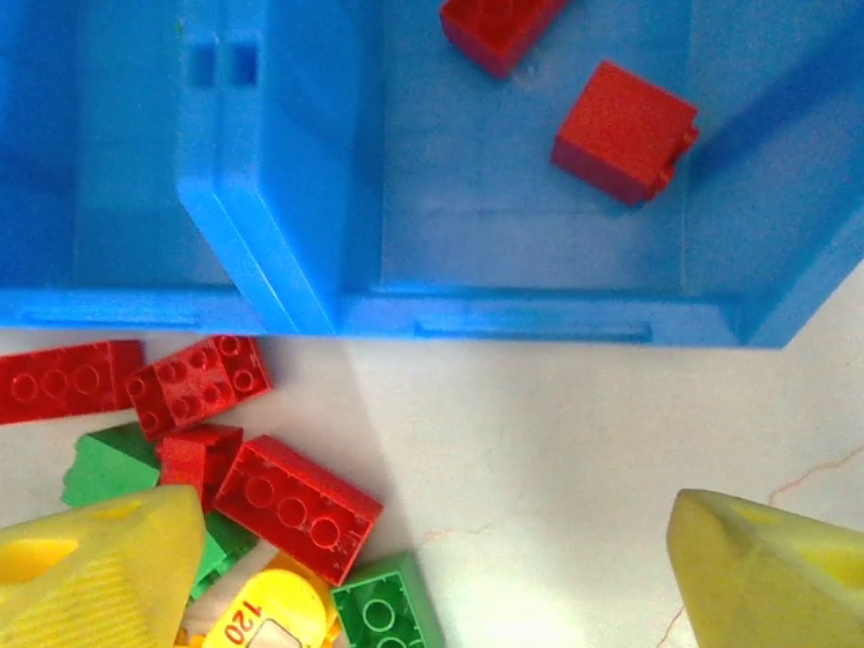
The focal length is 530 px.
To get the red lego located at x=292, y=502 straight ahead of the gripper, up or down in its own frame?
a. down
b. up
a. down
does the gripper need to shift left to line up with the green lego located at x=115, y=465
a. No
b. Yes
b. Yes
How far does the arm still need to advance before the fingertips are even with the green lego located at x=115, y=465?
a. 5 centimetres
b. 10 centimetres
b. 10 centimetres
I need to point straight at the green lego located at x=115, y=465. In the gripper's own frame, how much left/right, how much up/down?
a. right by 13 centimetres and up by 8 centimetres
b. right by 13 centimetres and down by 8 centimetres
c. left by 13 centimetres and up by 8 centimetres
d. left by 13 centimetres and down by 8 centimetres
d. left by 13 centimetres and down by 8 centimetres
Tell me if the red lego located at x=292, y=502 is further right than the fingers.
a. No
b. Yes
a. No
